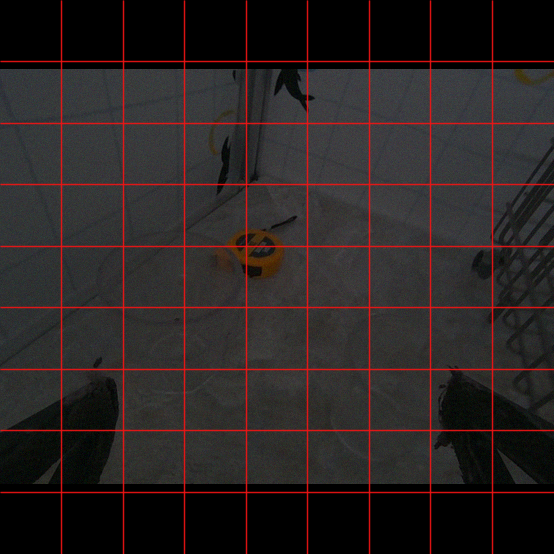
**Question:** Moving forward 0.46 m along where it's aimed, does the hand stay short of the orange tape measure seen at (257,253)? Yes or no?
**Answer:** No

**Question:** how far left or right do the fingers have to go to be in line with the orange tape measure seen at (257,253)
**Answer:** Left by 0.021 m

